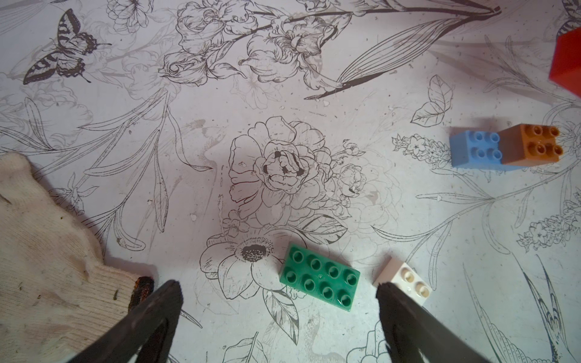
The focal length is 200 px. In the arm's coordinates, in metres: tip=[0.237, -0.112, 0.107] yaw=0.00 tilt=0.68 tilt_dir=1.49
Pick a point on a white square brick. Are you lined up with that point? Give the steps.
White square brick: at (398, 274)
Where the gripper would land, going straight down: (274, 259)
Offset right in the picture ≈ 0.107 m
Offset up in the picture ≈ -0.010 m
Picture right, in the arm's axes = (cos(yaw), sin(yaw)) = (cos(0.00), sin(0.00)) = (1.000, 0.000)
Picture up, in the arm's axes = (-sin(yaw), cos(yaw)) = (0.000, 1.000)
Move = offset right · picture right + offset up · picture up = 0.107 · (1.000, 0.000) + (-0.010) · (0.000, 1.000) = (0.107, -0.010) m
Goal = tip + move = (0.237, -0.112) + (0.107, -0.010) = (0.344, -0.122) m
Distance to move = √(0.107² + (-0.010)²) = 0.107 m
Lined up (within 0.02 m)? 0.107 ≥ 0.02, so no
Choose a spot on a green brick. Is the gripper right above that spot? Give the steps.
Green brick: at (327, 280)
Where the gripper would land, going straight down: (274, 259)
Offset right in the picture ≈ 0.045 m
Offset up in the picture ≈ -0.014 m
Picture right, in the arm's axes = (cos(yaw), sin(yaw)) = (cos(0.00), sin(0.00)) = (1.000, 0.000)
Picture up, in the arm's axes = (-sin(yaw), cos(yaw)) = (0.000, 1.000)
Move = offset right · picture right + offset up · picture up = 0.045 · (1.000, 0.000) + (-0.014) · (0.000, 1.000) = (0.045, -0.014) m
Goal = tip + move = (0.237, -0.112) + (0.045, -0.014) = (0.282, -0.126) m
Distance to move = √(0.045² + (-0.014)²) = 0.047 m
Lined up (within 0.02 m)? 0.047 ≥ 0.02, so no
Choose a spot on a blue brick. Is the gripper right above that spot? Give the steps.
Blue brick: at (475, 150)
Where the gripper would land, going straight down: (274, 259)
Offset right in the picture ≈ 0.196 m
Offset up in the picture ≈ 0.095 m
Picture right, in the arm's axes = (cos(yaw), sin(yaw)) = (cos(0.00), sin(0.00)) = (1.000, 0.000)
Picture up, in the arm's axes = (-sin(yaw), cos(yaw)) = (0.000, 1.000)
Move = offset right · picture right + offset up · picture up = 0.196 · (1.000, 0.000) + 0.095 · (0.000, 1.000) = (0.196, 0.095) m
Goal = tip + move = (0.237, -0.112) + (0.196, 0.095) = (0.433, -0.017) m
Distance to move = √(0.196² + 0.095²) = 0.218 m
Lined up (within 0.02 m)? 0.218 ≥ 0.02, so no
